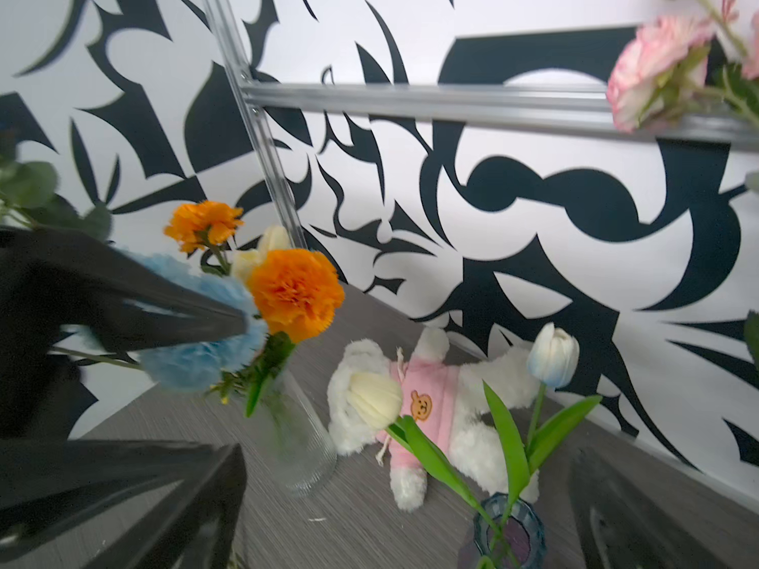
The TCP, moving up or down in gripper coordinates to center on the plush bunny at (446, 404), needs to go 26.6 centimetres down.
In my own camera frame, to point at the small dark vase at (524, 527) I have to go down.
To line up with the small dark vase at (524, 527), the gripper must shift right.
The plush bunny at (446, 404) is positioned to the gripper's right.
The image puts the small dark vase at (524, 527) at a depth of 30.3 centimetres.
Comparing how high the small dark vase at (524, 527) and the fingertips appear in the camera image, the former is lower.
